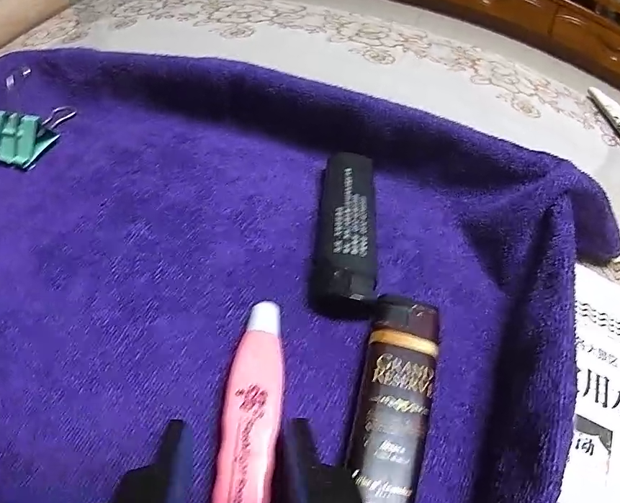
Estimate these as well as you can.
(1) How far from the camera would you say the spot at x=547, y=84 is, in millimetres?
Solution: 328 millimetres.
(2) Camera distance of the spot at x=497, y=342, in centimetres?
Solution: 14.8 centimetres.
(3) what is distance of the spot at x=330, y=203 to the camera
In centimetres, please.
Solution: 17.3 centimetres.
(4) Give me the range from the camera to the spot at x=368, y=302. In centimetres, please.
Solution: 14.4 centimetres.
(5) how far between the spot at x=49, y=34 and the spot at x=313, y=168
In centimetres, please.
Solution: 33.5 centimetres.
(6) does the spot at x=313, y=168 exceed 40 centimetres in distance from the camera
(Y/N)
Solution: N.
